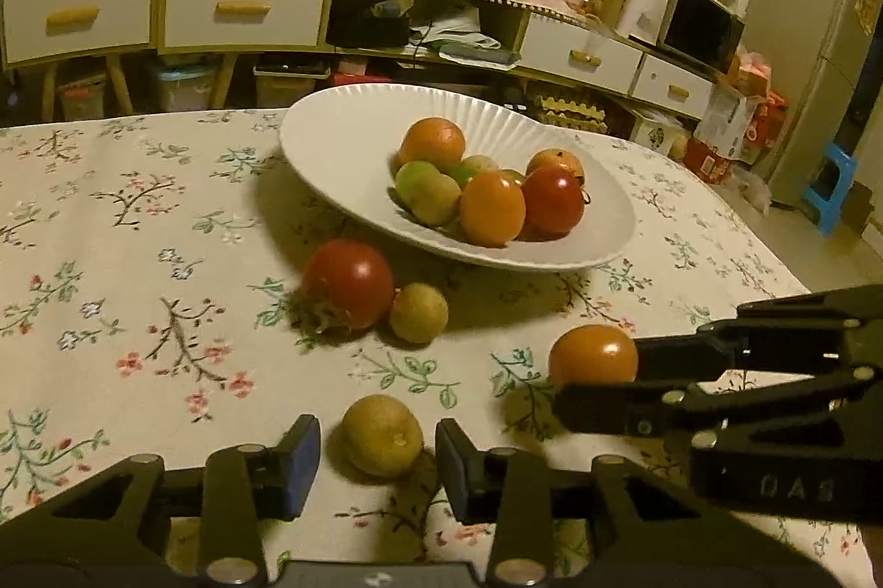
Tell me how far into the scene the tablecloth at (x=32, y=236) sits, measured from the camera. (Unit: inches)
~8.1 in

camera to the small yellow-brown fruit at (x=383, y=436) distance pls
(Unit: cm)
~15.0 cm

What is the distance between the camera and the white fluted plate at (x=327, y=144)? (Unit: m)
~0.268 m

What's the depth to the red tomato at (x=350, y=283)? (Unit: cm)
~18.7 cm

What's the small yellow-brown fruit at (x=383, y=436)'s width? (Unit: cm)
~2.6 cm

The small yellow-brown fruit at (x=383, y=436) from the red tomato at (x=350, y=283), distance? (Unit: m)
~0.064 m

